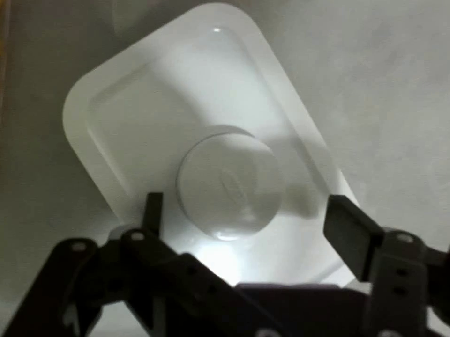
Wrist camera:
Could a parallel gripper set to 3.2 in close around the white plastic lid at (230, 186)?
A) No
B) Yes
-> B
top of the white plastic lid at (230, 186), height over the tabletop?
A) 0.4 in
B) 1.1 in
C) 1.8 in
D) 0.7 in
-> C
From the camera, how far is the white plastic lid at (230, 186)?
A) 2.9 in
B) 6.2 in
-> B
